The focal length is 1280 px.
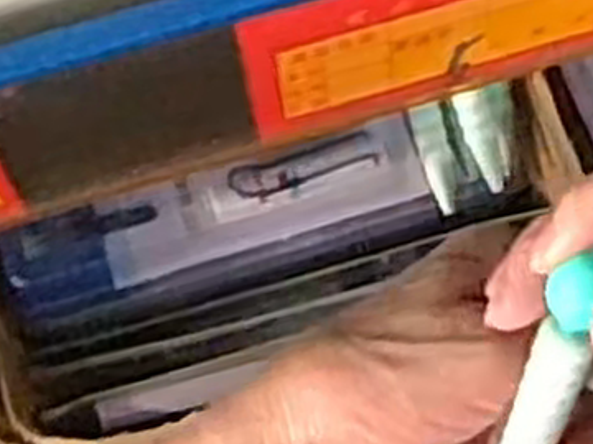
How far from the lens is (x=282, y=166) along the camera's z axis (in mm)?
467

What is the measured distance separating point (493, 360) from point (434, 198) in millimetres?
165

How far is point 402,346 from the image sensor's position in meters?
0.314

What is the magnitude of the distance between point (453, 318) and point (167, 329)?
0.178 metres

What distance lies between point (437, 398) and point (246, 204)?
0.556ft

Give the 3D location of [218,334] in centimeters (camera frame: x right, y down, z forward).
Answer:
(-2.9, 4.2, 47.2)

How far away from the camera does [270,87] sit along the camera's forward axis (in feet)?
0.816

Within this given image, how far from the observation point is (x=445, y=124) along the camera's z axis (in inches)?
18.59

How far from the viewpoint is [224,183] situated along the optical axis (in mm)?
465

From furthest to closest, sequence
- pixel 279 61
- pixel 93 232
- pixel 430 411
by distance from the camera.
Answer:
pixel 93 232
pixel 430 411
pixel 279 61

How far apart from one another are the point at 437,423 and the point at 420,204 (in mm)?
167

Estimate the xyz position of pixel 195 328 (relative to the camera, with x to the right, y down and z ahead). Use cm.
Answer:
(-3.7, 3.9, 47.0)

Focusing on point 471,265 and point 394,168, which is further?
point 394,168

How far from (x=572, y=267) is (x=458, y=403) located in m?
0.053

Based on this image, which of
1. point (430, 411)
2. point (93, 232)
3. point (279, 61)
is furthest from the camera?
point (93, 232)

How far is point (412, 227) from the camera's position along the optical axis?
47.4cm

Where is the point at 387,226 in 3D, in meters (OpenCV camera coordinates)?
(0.034, 0.002, 0.475)

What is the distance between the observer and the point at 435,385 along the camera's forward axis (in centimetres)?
31.3

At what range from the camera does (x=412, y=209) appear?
0.473 metres

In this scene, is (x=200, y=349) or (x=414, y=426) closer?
(x=414, y=426)

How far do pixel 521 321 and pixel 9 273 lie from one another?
0.221 metres

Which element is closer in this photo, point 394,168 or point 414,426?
point 414,426

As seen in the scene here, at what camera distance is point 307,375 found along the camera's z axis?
320 millimetres
